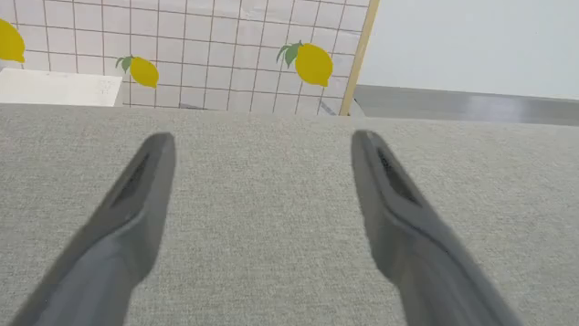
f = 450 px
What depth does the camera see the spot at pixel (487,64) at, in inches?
46.6 inches
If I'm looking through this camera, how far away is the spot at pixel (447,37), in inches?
43.7 inches
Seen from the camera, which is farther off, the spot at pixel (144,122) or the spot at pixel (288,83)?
the spot at pixel (288,83)
